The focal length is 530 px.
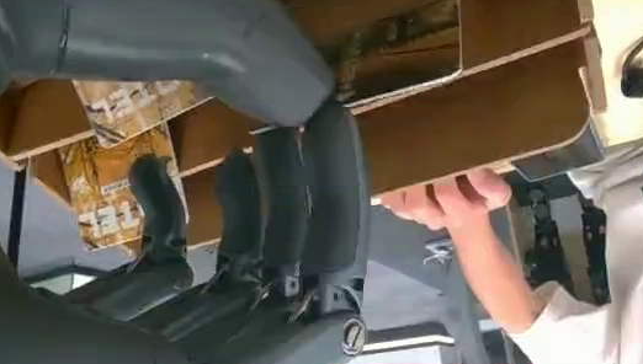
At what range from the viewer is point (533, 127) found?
0.182 meters

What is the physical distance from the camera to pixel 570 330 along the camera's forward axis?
0.699 metres

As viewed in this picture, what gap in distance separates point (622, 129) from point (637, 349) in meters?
0.368

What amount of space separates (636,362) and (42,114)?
76.1 centimetres

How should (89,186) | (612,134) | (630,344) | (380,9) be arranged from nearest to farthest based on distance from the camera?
(380,9)
(89,186)
(612,134)
(630,344)

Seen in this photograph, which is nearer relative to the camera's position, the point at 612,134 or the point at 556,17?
the point at 556,17

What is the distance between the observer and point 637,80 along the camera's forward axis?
0.387 m

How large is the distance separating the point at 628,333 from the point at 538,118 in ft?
2.171

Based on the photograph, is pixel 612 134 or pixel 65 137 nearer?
pixel 65 137

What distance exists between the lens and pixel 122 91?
182 mm

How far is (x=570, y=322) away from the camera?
69.8cm

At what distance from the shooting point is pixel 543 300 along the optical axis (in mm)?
712

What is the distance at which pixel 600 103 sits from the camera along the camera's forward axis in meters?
0.174

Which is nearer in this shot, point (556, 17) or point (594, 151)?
point (556, 17)

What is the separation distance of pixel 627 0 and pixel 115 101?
30.0 cm

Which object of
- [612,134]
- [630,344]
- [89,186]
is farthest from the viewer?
[630,344]

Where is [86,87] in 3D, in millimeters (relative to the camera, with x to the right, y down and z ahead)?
(-80, -32, 184)

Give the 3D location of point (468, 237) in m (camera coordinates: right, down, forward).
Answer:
(0.159, 0.061, 0.571)

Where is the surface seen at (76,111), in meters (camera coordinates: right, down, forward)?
(-0.091, -0.026, 0.200)

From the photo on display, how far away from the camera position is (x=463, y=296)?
3.336 metres

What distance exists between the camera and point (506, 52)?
0.167 metres

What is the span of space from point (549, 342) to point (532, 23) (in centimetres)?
64.5

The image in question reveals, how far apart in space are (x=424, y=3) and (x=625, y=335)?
28.18 inches
